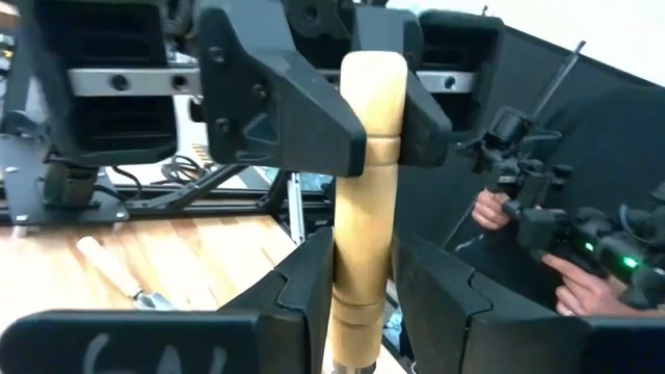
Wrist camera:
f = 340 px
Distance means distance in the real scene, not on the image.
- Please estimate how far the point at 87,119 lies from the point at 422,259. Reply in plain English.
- Around 13.2 cm.
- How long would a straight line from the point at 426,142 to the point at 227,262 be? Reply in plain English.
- It comes to 53.1 cm.
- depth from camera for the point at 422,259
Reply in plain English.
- Estimated at 8.1 cm.
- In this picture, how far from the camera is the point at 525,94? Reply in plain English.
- That's 169.7 cm.
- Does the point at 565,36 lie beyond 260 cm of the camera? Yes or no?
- no
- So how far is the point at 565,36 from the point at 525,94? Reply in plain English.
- I get 35.8 cm.
